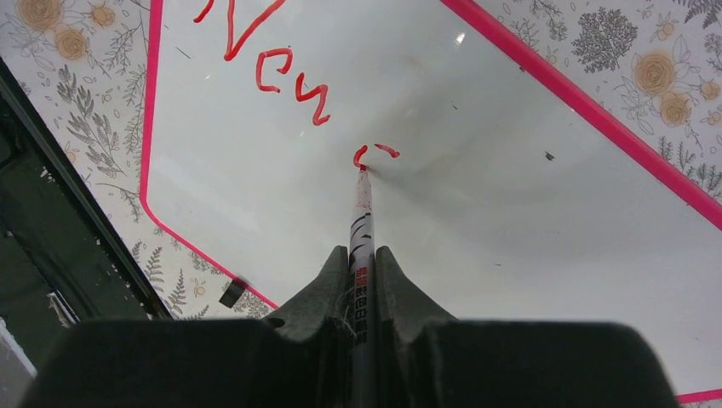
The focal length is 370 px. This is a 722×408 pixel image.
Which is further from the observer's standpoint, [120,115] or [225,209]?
[120,115]

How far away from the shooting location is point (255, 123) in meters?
0.20

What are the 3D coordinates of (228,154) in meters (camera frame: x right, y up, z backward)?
(-0.085, 0.034, -0.230)

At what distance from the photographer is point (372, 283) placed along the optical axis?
0.10m

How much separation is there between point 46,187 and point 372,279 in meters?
0.39

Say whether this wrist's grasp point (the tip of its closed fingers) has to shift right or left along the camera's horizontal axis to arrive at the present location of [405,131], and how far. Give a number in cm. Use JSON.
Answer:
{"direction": "right", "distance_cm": 2.0}

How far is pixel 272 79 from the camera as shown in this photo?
0.18 meters

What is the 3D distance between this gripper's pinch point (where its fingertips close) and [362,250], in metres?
0.02

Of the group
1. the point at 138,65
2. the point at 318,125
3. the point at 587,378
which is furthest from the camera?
the point at 138,65

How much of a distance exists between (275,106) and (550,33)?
0.29 meters

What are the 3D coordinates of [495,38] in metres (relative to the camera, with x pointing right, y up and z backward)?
(0.045, 0.059, -0.126)

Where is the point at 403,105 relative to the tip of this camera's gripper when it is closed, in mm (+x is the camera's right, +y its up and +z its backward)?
(18, 63, -11)

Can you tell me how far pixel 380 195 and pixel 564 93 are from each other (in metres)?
0.10

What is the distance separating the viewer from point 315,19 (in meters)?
0.15

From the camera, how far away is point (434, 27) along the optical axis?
0.13m

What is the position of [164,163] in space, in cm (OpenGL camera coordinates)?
(-14.5, 3.2, -26.5)

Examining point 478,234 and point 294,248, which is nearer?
point 478,234

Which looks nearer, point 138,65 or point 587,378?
point 587,378

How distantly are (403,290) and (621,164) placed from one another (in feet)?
0.35

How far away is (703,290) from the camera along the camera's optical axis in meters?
0.16

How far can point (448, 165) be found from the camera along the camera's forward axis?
17.4 cm

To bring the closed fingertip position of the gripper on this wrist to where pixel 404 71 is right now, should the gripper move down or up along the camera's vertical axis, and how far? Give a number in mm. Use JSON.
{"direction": "up", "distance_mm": 73}

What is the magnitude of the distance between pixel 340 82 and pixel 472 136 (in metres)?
0.06

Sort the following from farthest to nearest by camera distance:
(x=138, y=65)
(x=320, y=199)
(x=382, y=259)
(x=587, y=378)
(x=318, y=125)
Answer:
(x=138, y=65), (x=320, y=199), (x=318, y=125), (x=382, y=259), (x=587, y=378)

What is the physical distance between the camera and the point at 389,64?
149 millimetres

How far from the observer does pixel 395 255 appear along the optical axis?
22.6 cm

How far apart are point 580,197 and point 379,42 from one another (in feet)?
0.34
